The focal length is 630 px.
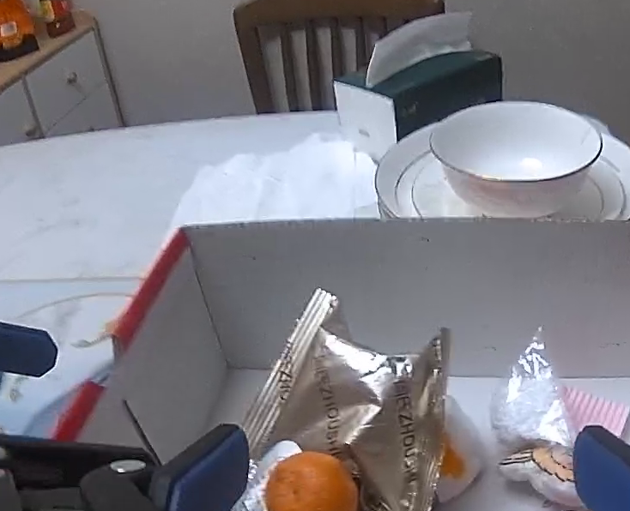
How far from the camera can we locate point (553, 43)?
47.58 inches

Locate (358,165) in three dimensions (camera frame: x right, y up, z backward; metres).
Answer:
(0.039, 0.083, -0.589)

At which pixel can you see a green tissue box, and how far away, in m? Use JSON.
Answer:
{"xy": [428, 92], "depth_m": 0.556}

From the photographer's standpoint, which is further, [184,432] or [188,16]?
[188,16]

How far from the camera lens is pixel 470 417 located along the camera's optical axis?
1.105 ft

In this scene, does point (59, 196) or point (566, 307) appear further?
point (59, 196)

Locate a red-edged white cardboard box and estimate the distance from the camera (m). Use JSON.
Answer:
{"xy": [445, 267], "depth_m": 0.321}

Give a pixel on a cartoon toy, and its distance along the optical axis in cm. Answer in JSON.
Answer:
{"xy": [540, 465], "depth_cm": 26.3}

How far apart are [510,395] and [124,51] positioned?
1372 mm

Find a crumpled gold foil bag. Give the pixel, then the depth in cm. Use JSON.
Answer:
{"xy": [368, 396], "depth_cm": 26.1}

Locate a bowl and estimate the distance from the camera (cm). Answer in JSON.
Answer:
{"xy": [514, 156], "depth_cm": 44.1}

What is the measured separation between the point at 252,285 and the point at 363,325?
0.066m

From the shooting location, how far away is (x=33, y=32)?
1.221m

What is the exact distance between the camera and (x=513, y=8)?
1.186 metres

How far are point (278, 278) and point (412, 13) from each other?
93.8 centimetres

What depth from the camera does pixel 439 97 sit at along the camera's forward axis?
56.5 cm

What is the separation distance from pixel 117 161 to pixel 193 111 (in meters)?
0.802

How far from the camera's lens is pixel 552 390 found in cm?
27.8

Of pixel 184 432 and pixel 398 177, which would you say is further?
pixel 398 177

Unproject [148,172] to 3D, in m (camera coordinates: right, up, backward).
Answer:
(-0.181, 0.089, -0.674)

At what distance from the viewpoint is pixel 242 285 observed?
359 mm

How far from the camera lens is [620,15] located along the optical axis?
113.5 cm
